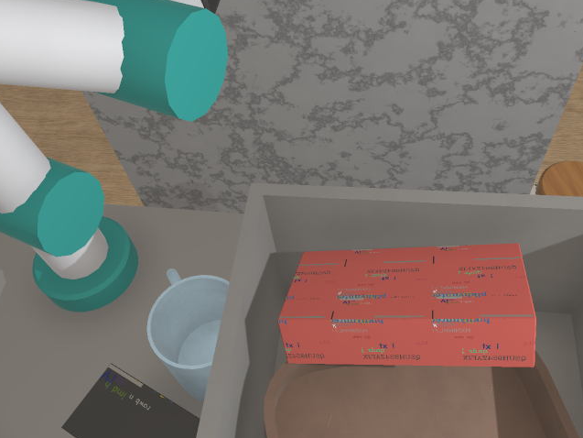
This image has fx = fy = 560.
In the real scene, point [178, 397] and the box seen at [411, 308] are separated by 271 millimetres, point to point.
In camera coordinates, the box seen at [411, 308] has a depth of 365 millimetres.
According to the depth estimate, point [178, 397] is 529 millimetres from the camera.
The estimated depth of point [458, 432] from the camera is 405 millimetres.
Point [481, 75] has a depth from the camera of 873 millimetres.
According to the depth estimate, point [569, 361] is 508 millimetres from the camera.
